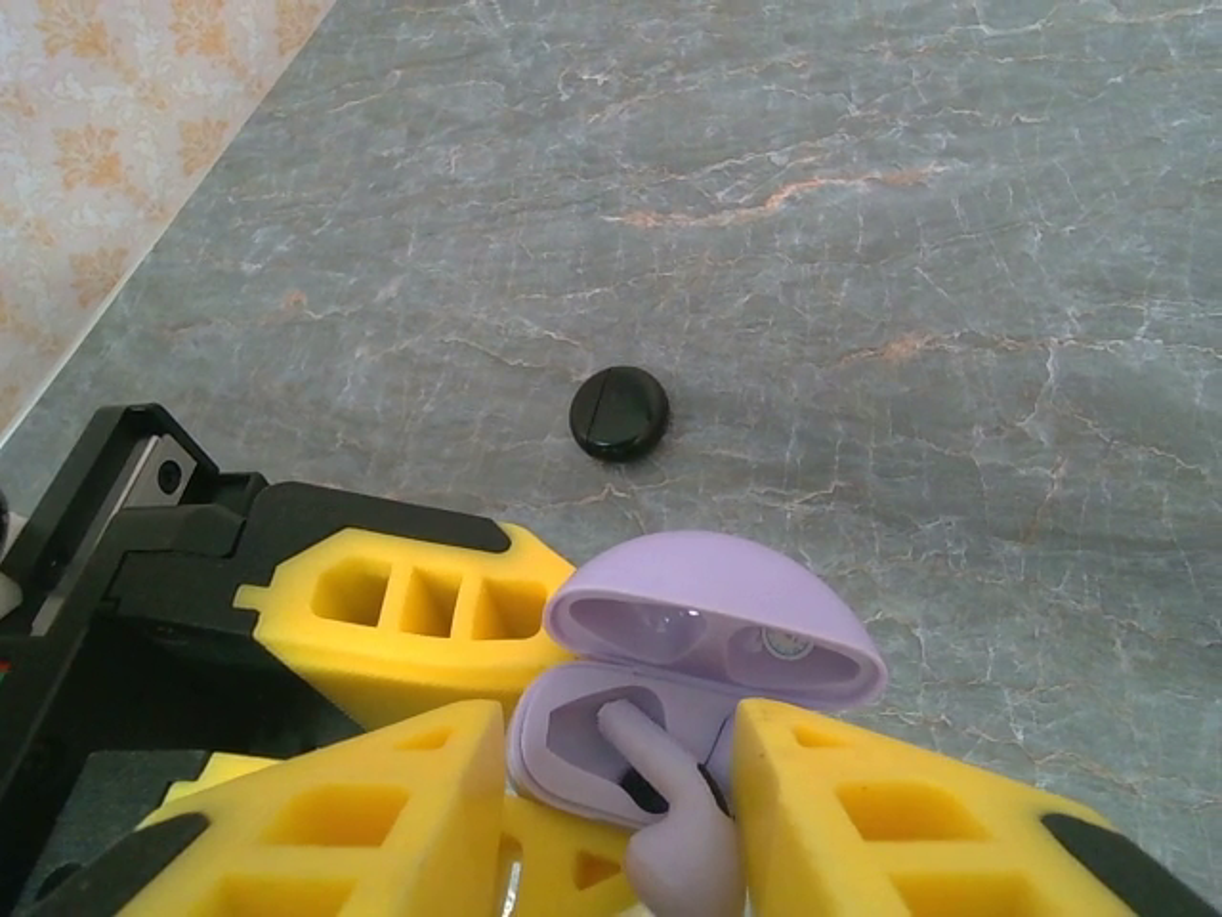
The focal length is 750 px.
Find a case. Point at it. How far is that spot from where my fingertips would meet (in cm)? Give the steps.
Where the fingertips would meet: pixel (621, 733), depth ≈ 9.3 cm
Case: pixel (684, 621), depth ≈ 10.4 cm
Ahead = object depth - fingertip depth = 10.4 - 9.3 = 1.1 cm
Right of the fingertips ≈ 0.9 cm
Down from the fingertips ≈ -1.2 cm
Total distance = sqrt(ahead^2 + right^2 + down^2) = sqrt(1.1^2 + 0.9^2 + (-1.2)^2) = 1.9 cm
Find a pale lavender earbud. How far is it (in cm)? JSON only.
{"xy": [680, 864], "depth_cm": 8.8}
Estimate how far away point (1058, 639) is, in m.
0.280
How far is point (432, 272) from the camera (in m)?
0.460
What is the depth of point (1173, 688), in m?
0.263
